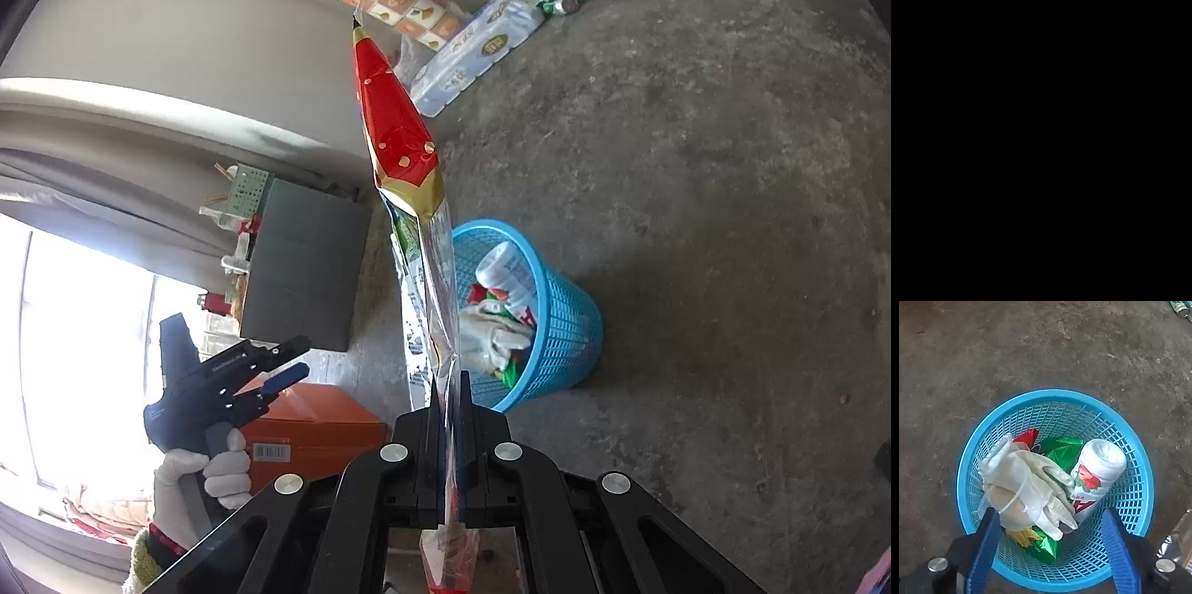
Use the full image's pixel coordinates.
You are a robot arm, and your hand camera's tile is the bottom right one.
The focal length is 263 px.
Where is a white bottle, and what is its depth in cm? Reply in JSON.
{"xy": [1097, 470], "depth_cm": 34.0}
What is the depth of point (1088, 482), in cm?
35.2
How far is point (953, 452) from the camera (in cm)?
49.4
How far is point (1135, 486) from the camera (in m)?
0.36
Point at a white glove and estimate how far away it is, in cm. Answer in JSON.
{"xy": [1031, 485], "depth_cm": 35.5}
